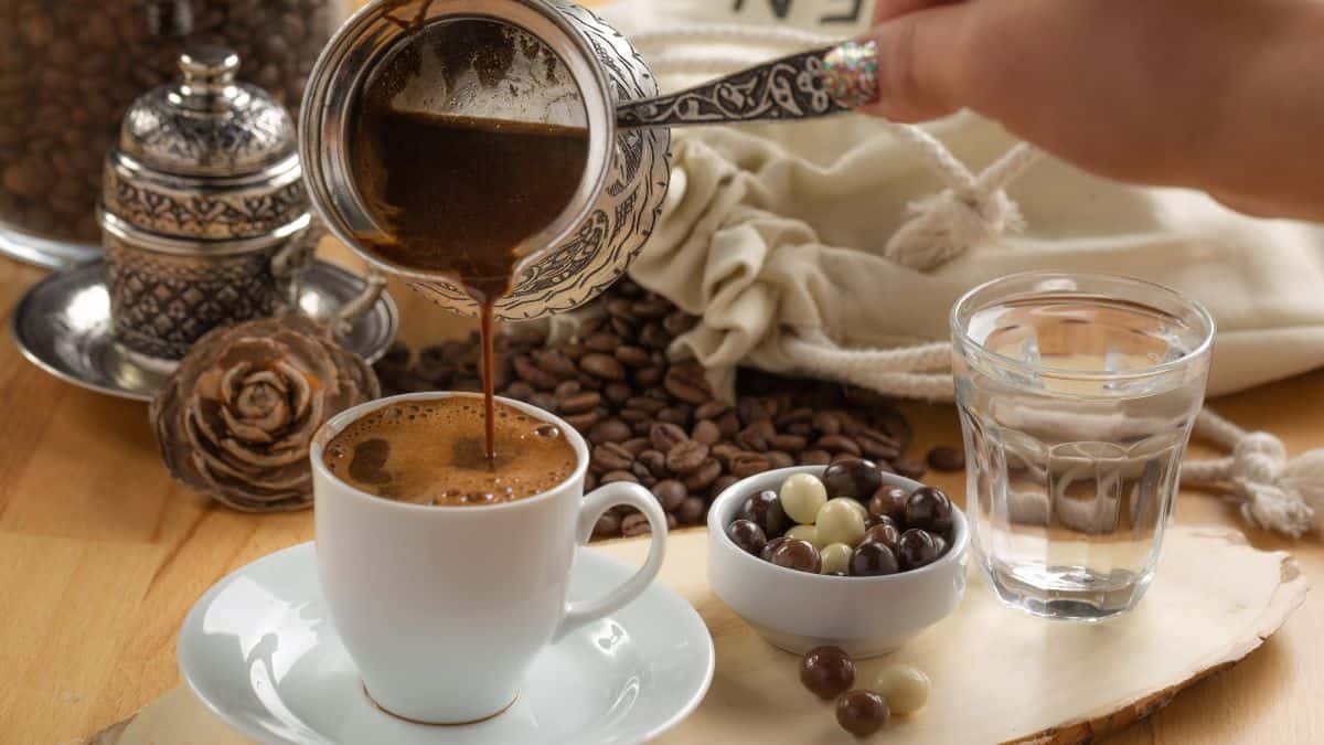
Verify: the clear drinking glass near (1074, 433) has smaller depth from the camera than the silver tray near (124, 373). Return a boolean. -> True
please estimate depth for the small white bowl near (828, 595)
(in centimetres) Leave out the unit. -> 62.5
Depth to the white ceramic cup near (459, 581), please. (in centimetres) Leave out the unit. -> 57.9
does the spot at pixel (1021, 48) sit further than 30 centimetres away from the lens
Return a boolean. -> True
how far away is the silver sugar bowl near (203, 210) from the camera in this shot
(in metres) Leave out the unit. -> 0.743
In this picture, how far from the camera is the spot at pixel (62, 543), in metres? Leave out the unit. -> 0.691
